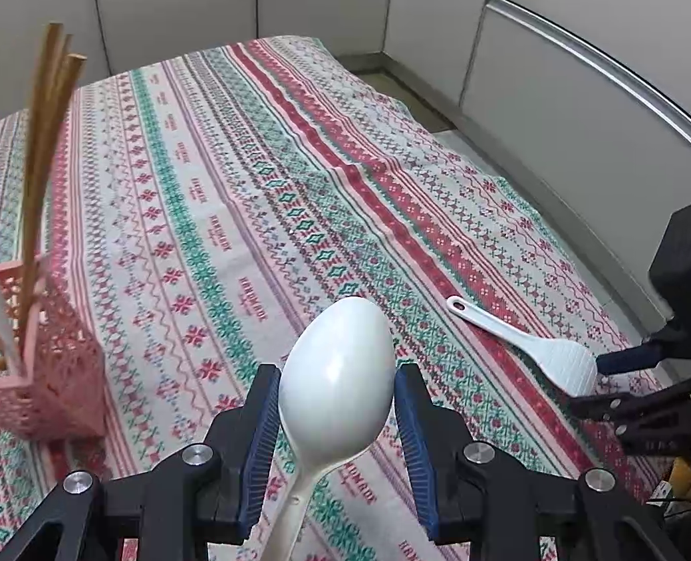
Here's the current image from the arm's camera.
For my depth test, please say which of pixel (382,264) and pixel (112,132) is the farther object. Pixel (112,132) is deeper.
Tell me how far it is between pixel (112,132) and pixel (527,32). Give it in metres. Approximately 0.784 m.
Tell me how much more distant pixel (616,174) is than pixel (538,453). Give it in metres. Pixel (616,174) is farther by 0.383 m.
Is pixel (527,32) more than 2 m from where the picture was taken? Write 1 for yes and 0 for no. 0
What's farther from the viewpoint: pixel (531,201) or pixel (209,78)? pixel (531,201)
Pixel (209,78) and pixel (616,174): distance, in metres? I'd say 0.718 m.
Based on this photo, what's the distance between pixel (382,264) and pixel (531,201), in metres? The distance is about 0.703 m.
